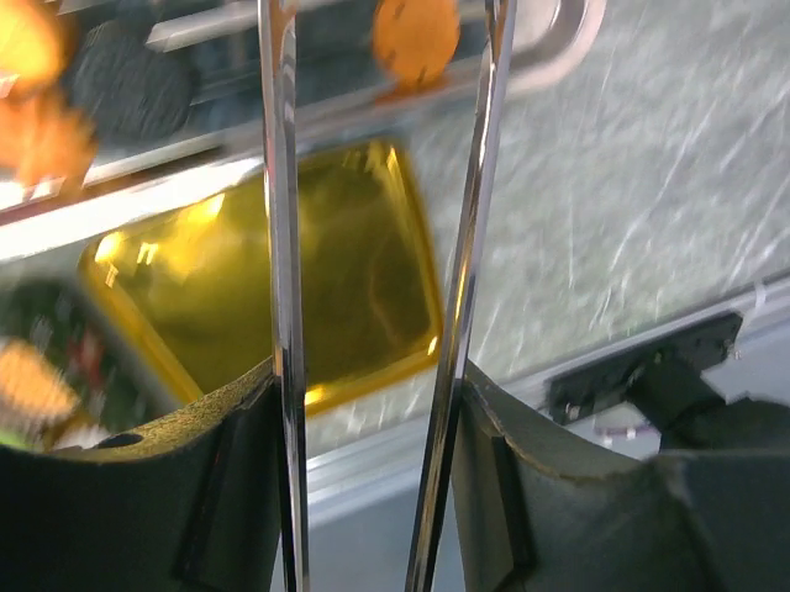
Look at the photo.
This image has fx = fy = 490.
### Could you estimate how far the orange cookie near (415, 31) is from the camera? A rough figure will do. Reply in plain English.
Approximately 0.22 m.

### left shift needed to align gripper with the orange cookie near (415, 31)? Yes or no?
No

